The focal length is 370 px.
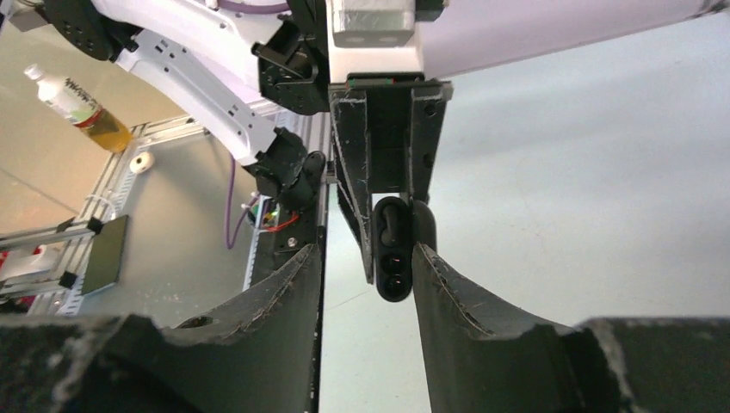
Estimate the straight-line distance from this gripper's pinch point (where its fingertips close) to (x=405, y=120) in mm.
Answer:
109

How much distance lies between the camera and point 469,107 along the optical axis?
2.170 feet

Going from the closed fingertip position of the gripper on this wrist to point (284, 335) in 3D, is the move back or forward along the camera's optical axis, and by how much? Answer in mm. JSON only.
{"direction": "back", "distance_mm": 68}

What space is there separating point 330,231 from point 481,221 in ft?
0.77

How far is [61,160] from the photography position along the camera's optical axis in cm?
101.0

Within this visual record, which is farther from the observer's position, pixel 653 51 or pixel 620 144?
pixel 653 51

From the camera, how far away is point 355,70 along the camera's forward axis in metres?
0.23

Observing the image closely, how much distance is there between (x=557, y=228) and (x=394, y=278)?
356 mm

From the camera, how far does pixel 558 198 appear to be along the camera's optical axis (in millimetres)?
520

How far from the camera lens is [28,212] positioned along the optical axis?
3.033 feet

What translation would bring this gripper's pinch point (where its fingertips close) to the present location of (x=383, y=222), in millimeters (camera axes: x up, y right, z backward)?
(8, 10, -84)

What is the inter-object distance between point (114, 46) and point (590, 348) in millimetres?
502

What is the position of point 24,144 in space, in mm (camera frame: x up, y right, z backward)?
(196, -1054, -1125)

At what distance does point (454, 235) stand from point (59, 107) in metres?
0.87

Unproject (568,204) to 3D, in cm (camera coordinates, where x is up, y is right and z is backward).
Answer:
(0.5, 27.8, -51.0)

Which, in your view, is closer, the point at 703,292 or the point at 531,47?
the point at 703,292

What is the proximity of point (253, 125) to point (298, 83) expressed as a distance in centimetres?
20.5

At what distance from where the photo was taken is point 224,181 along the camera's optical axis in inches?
28.81

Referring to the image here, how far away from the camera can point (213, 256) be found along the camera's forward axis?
0.63m

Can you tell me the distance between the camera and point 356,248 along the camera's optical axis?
0.57 m

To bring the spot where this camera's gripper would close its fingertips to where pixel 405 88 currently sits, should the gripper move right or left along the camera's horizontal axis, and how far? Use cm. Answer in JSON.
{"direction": "right", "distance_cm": 2.2}

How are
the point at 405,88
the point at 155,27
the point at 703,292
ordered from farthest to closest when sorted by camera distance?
the point at 703,292, the point at 155,27, the point at 405,88

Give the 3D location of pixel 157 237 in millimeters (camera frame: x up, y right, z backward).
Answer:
(-57, -398, -697)

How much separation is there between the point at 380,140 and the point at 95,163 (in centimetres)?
97.5

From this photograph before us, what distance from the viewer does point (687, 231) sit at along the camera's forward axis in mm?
449

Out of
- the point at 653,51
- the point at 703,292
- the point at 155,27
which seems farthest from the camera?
the point at 653,51

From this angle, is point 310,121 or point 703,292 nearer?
point 703,292
